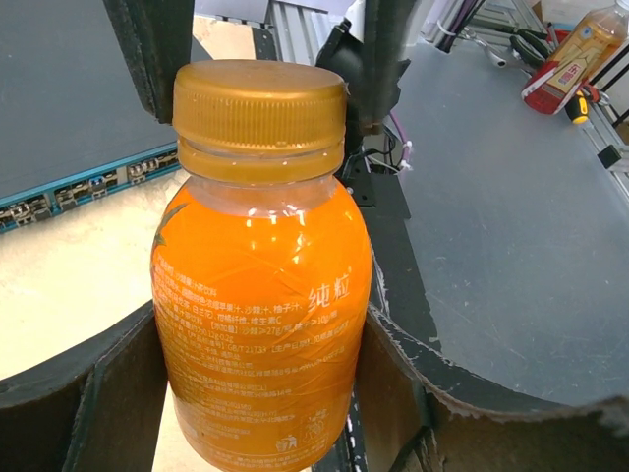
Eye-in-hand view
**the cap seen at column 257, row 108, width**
Approximately 3.8cm.

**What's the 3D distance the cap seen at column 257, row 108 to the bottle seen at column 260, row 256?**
Approximately 3.2cm.

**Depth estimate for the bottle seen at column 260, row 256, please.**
Approximately 9.5cm.

